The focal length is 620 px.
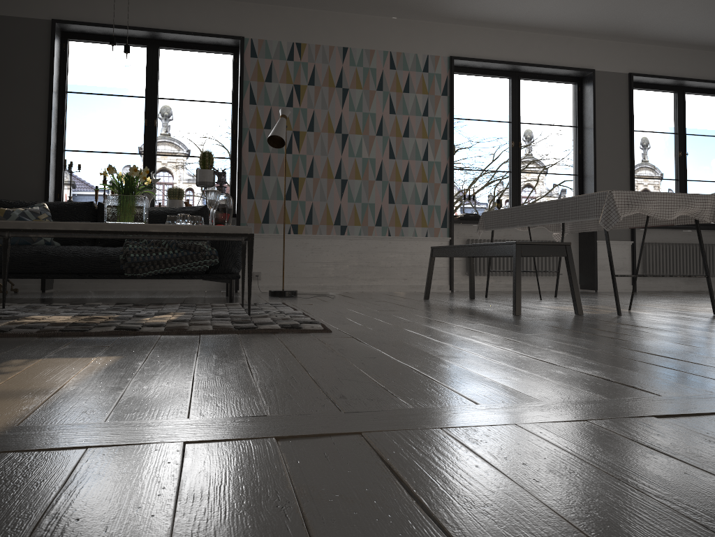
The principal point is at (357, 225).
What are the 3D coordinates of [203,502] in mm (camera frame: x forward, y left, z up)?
(812, 202, -362)

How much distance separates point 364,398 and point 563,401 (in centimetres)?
46

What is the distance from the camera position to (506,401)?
56.1 inches

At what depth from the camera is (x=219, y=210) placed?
3.86m

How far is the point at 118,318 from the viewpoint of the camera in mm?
3128

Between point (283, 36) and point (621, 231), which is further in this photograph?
point (621, 231)

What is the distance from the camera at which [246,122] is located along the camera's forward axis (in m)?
6.37

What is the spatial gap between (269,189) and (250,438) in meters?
5.38

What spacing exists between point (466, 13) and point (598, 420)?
6068 mm

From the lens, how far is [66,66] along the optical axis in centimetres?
617

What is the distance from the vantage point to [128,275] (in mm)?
4377

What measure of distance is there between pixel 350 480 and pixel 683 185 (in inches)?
318

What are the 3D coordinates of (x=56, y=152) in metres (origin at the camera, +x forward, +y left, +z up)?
(6.09, 2.97, 0.72)

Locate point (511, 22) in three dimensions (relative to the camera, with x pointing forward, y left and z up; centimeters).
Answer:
(688, -171, 227)

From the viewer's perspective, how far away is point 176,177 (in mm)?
36064

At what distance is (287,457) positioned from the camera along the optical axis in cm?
101

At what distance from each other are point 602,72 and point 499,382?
21.8ft

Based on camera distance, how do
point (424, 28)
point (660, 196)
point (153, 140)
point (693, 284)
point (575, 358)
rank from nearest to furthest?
point (575, 358) < point (660, 196) < point (153, 140) < point (424, 28) < point (693, 284)

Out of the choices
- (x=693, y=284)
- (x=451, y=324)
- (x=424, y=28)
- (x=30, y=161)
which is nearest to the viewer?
(x=451, y=324)

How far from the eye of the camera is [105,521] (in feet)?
2.44

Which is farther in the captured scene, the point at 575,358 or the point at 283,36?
the point at 283,36

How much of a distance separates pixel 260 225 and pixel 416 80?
235cm

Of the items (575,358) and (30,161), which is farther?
(30,161)
